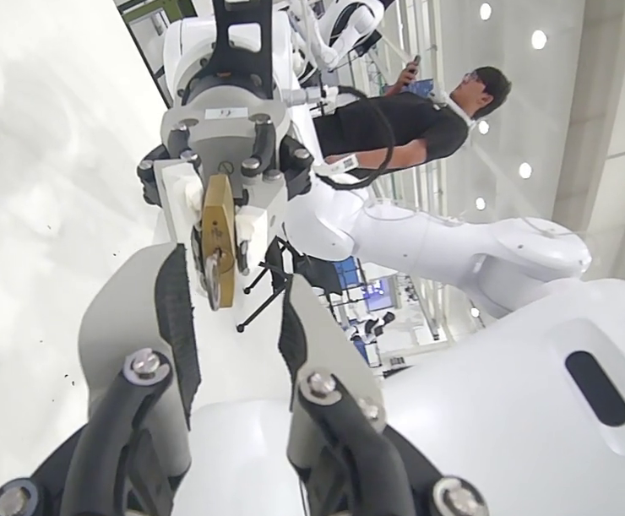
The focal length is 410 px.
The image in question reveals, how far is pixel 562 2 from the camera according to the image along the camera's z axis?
3.869 meters

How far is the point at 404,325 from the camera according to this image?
5.567m

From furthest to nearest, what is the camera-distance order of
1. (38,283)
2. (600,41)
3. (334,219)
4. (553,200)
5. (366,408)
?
(553,200) → (600,41) → (334,219) → (38,283) → (366,408)

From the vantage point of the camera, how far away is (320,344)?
101 mm

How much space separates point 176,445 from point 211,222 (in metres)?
0.081

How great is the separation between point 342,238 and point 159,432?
0.513 m

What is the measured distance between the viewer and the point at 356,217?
0.594m

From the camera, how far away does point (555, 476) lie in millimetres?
320

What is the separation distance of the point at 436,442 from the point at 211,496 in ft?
0.705

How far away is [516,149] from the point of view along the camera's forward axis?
5045 millimetres

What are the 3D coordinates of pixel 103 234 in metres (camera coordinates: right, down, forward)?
(-0.213, -0.025, 0.389)

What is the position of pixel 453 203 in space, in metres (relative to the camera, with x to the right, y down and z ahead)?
(1.923, -0.734, 5.914)

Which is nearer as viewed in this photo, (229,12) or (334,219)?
(229,12)

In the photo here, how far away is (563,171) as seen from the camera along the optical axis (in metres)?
4.656

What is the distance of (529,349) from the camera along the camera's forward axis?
396 mm

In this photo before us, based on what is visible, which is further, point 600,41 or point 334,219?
point 600,41

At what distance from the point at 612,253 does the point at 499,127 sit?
1852mm

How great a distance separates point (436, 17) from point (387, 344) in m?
4.000

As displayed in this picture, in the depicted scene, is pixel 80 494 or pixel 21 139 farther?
pixel 21 139

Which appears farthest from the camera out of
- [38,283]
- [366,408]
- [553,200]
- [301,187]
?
[553,200]

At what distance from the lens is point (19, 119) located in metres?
0.308

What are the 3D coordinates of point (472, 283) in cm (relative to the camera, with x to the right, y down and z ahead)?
(22.6, 3.7, 60.9)

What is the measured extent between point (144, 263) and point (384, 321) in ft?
18.544
